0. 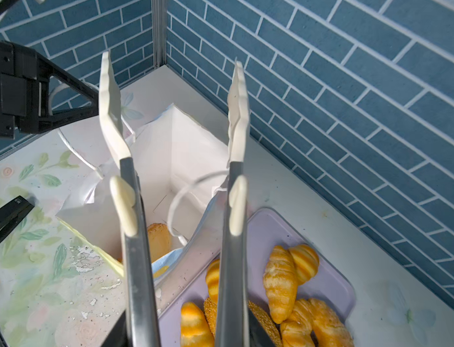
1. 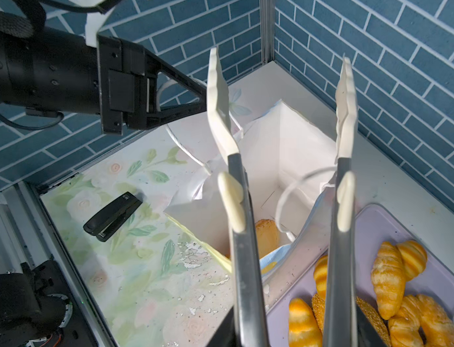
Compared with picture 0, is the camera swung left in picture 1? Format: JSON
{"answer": "yes"}
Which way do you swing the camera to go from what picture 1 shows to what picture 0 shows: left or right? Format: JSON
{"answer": "right"}
